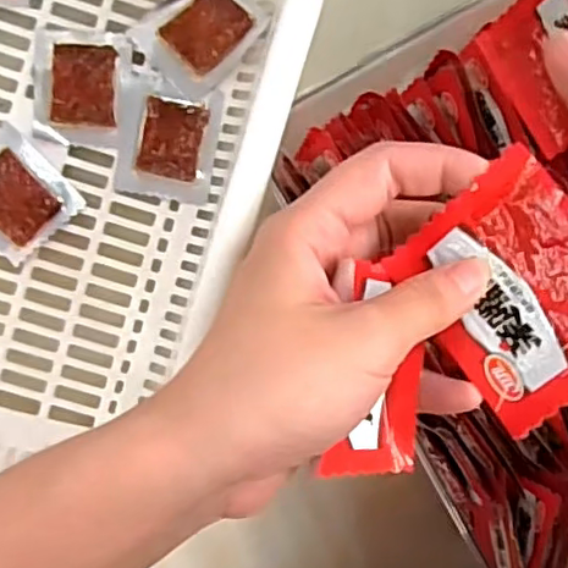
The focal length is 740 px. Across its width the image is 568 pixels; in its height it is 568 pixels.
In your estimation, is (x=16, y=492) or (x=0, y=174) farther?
(x=0, y=174)

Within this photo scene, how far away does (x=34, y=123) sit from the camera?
46.4 centimetres

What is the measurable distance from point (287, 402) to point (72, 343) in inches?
11.90

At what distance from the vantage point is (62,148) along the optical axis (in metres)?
0.468

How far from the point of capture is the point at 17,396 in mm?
460

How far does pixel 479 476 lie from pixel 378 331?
19.9cm

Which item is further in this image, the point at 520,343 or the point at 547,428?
the point at 547,428

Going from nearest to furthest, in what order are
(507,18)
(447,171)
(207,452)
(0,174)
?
(207,452) → (447,171) → (507,18) → (0,174)

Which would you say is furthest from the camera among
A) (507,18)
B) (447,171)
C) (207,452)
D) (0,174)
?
(0,174)

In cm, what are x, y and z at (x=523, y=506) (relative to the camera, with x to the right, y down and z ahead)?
(12.4, 11.6, 37.5)

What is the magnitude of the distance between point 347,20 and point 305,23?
23.3 centimetres

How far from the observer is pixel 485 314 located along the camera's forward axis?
0.790 feet

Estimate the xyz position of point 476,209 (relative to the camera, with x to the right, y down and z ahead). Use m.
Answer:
(0.061, -0.023, 0.237)

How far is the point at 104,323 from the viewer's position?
1.540ft

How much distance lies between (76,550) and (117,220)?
0.970ft

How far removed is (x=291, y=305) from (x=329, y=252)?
0.030 m

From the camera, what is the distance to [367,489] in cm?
47.7

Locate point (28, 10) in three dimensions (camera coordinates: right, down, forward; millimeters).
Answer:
(-155, -165, 471)

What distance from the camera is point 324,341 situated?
19.9 cm

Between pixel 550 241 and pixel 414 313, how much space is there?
5.1 cm

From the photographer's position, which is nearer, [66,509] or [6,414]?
[66,509]

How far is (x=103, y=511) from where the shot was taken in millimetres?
199

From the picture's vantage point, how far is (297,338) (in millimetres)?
198
